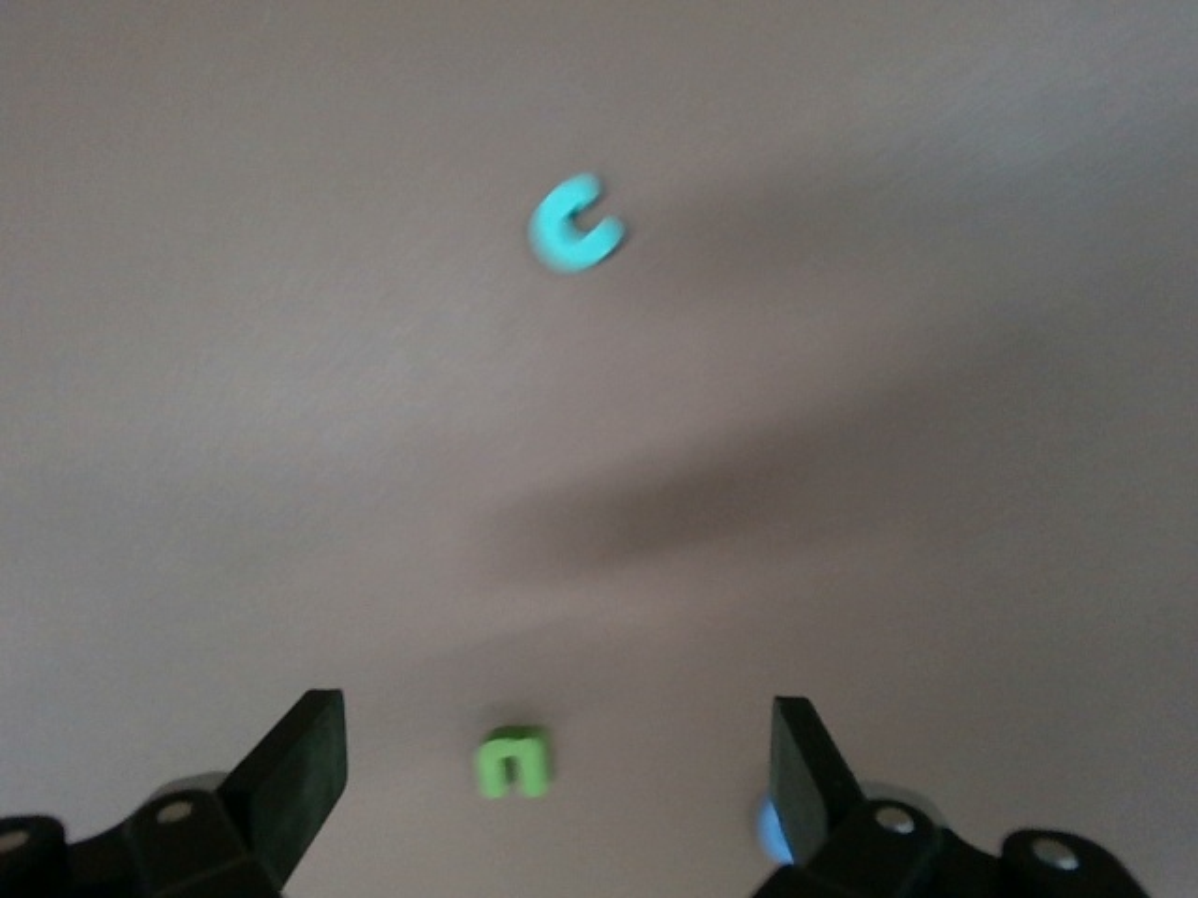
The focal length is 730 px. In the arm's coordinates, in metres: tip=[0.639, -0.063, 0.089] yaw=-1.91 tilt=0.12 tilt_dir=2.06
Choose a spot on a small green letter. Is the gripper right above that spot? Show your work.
Small green letter: pixel (513, 753)
Spot straight below the gripper: (598, 583)
Error right in the image ≈ -0.033 m
Error up in the image ≈ -0.066 m
Image right, in the arm's axes = (cos(yaw), sin(yaw)) = (cos(-1.91), sin(-1.91)) = (-0.333, -0.943)
Image up, in the arm's axes = (-sin(yaw), cos(yaw)) = (0.943, -0.333)
Move = error right × image right + error up × image up = -0.033 × (-0.333, -0.943) + (-0.066) × (0.943, -0.333) = (-0.051, 0.053) m
Target = tip + move = (0.639, -0.063) + (-0.051, 0.053) = (0.588, -0.010) m
Length of the move = √((-0.051)² + 0.053²) = 0.074 m
Lined up (within 0.02 m)? 0.074 ≥ 0.02, so no
